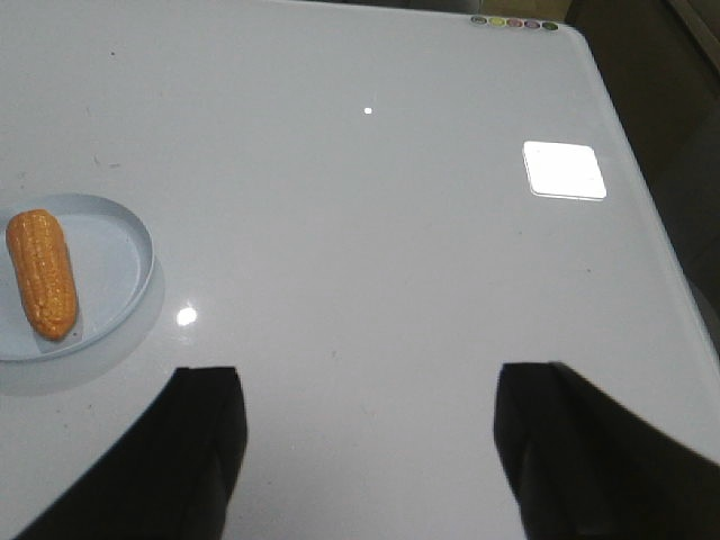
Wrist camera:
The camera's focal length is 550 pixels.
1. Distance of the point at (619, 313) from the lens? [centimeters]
I'd estimate 54.4 centimeters.
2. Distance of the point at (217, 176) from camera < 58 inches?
yes
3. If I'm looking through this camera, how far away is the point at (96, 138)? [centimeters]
Somewhere near 63.0 centimeters.
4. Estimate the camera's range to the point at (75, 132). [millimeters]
I'd estimate 634 millimeters.
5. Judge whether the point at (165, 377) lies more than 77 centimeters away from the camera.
no
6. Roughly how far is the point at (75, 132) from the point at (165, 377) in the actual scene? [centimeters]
Close to 33.6 centimeters.
